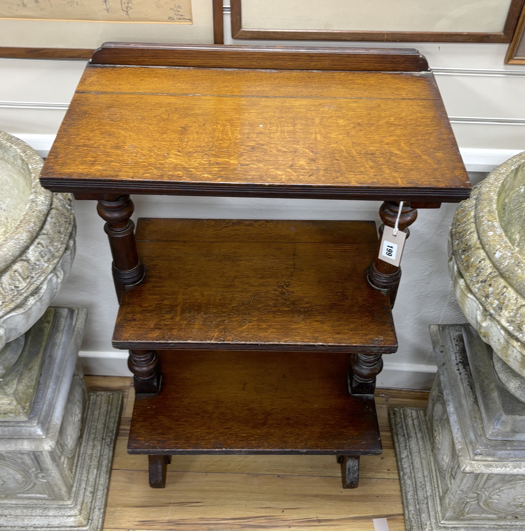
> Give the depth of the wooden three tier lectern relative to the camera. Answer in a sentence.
The wooden three tier lectern sits 1.94 meters from the camera.
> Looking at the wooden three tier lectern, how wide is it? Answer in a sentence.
The width across the wooden three tier lectern works out to 0.84 meters.
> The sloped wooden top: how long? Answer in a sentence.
Measured along its longest side, the sloped wooden top is about 0.74 meters.
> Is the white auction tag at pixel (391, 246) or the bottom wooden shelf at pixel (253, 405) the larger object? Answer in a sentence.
In the comparison of the bottom wooden shelf at pixel (253, 405) and the white auction tag at pixel (391, 246), the larger is the bottom wooden shelf.
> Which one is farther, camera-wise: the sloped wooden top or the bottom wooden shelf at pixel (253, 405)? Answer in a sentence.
Of the two, the sloped wooden top and the bottom wooden shelf at pixel (253, 405), the farther is the bottom wooden shelf.
